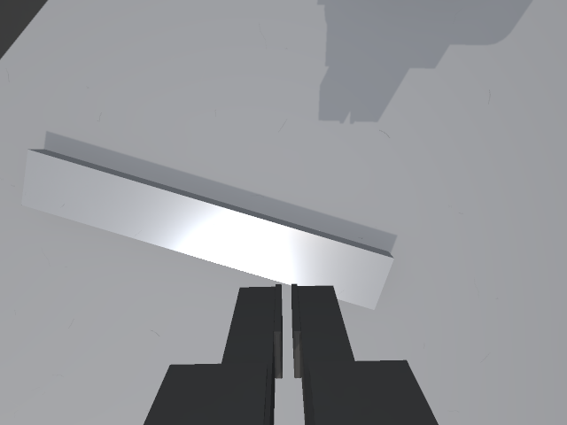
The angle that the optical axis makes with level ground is 78 deg.
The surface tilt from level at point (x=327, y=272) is 0 deg.
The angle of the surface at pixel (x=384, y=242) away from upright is 90 deg.
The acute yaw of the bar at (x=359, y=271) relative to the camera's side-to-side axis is 16 deg.
